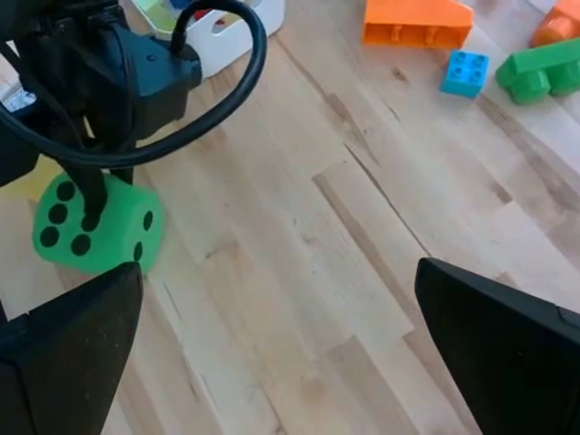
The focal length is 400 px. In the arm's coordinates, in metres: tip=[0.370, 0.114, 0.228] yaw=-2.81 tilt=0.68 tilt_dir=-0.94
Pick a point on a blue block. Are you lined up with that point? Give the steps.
Blue block: at (462, 83)
Spot straight below the gripper: (328, 313)
Offset right in the picture ≈ 0.127 m
Offset up in the picture ≈ 0.196 m
Picture right, in the arm's axes = (cos(yaw), sin(yaw)) = (cos(-2.81), sin(-2.81)) = (-0.946, -0.326)
Picture up, in the arm's axes = (-sin(yaw), cos(yaw)) = (0.326, -0.946)
Move = offset right × picture right + offset up × picture up = 0.127 × (-0.946, -0.326) + 0.196 × (0.326, -0.946) = (-0.056, -0.227) m
Goal = tip + move = (0.370, 0.114) + (-0.056, -0.227) = (0.314, -0.113) m
Distance to move = √((-0.056)² + (-0.227)²) = 0.234 m
Lined up (within 0.02 m)? 0.234 ≥ 0.02, so no
